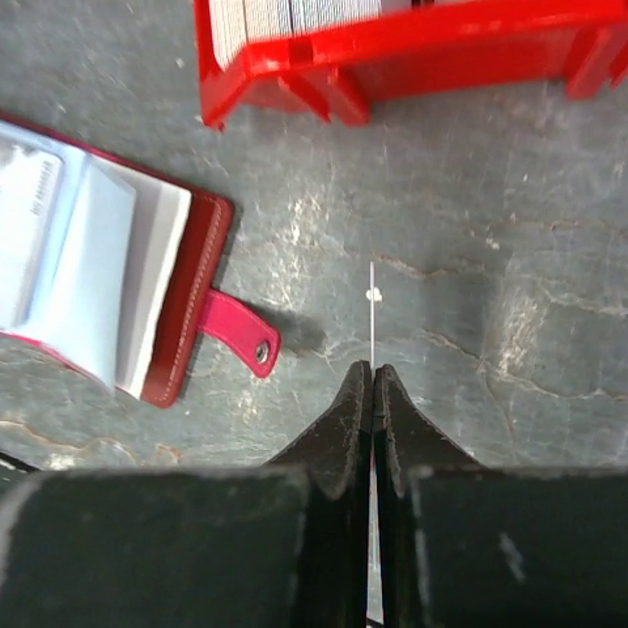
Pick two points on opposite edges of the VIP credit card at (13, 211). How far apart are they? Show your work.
Real span ≈ 8.8 cm
Edges: (13, 139), (13, 327)
Apparent span = 327 - 139 = 188 px
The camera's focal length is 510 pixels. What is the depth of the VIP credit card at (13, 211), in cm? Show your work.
Depth = focal length * real span / apparent span = 510 * 8.8 / 188 = 23.9 cm
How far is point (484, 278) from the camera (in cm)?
21.9
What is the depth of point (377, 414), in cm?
10.6
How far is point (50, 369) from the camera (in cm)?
26.1
